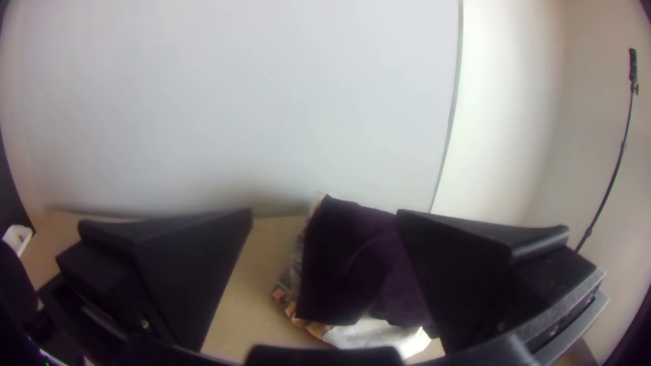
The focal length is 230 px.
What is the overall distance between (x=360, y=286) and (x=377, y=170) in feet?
1.684

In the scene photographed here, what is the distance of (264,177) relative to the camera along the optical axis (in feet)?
2.117

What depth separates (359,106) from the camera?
2.019 ft

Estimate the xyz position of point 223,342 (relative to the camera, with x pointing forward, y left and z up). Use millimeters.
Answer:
(246, 160, -291)

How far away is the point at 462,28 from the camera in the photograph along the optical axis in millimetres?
568

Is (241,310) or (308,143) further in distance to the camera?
(308,143)

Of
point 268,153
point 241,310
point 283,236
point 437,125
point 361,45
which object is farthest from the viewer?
point 437,125

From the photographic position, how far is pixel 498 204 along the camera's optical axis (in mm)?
967

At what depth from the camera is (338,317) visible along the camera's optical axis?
21.5 cm

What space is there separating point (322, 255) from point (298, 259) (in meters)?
0.107

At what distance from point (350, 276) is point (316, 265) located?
2.47 inches

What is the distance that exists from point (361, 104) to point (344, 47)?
161 mm

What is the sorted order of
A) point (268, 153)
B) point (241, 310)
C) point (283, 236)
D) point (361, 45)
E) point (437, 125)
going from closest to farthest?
point (241, 310) < point (283, 236) < point (361, 45) < point (268, 153) < point (437, 125)

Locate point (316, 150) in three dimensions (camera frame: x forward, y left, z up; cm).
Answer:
(64.4, 2.7, 1.3)

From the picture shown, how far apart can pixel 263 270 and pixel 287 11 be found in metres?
0.575

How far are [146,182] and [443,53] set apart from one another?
39.33 inches

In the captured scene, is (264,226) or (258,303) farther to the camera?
(264,226)

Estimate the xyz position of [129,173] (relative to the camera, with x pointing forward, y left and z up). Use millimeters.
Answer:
(539, 623, -56)

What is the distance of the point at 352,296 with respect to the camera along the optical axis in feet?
0.718

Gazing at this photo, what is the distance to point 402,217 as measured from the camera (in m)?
0.102

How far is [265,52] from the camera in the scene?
0.512m

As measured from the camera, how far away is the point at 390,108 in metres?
0.635

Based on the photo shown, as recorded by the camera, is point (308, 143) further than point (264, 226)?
Yes
